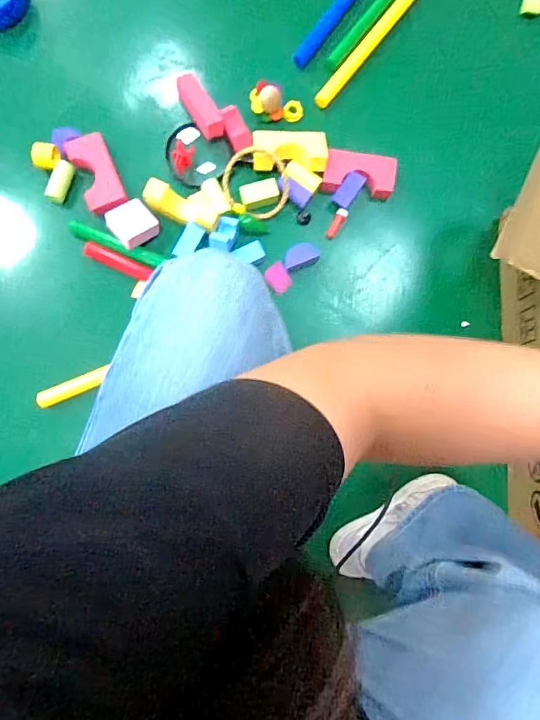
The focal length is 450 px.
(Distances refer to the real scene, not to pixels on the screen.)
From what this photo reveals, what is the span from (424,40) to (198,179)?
2.060ft

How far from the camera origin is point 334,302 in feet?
3.00

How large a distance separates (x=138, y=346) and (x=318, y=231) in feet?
2.05

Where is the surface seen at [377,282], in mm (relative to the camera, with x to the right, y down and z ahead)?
(220, -159, 922)

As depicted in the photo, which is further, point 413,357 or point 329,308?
point 329,308

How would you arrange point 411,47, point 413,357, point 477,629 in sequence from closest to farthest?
point 413,357 < point 477,629 < point 411,47

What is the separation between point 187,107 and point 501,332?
78.7 centimetres

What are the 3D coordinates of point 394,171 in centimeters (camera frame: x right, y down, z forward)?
(25.1, -37.9, 91.0)

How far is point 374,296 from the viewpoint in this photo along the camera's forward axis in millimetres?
919

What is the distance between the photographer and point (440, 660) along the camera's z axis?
0.37 metres

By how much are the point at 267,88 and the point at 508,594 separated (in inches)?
36.71

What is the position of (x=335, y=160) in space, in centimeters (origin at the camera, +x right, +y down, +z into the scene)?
(13.2, -40.1, 90.8)

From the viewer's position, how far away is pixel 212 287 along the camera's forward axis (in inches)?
15.30

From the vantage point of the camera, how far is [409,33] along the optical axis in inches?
40.43

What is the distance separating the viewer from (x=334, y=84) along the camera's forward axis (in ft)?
3.12

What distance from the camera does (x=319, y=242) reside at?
3.018 feet

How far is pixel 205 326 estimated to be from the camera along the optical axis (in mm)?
381

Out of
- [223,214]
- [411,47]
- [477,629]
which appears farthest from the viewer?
[411,47]

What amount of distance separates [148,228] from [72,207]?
0.20 metres

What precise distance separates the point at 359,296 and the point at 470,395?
2.287ft

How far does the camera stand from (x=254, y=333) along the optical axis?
399 mm

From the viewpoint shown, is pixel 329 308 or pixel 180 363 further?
pixel 329 308

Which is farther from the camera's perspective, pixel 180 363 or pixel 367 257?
pixel 367 257
